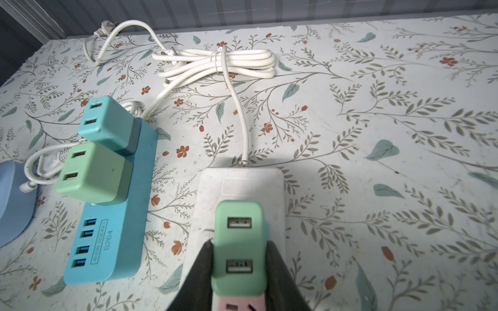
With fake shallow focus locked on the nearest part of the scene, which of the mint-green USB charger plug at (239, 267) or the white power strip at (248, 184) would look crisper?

the mint-green USB charger plug

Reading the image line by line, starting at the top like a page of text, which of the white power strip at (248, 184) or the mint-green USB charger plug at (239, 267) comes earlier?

the white power strip

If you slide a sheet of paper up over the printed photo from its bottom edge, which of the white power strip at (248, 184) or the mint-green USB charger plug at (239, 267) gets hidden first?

the mint-green USB charger plug

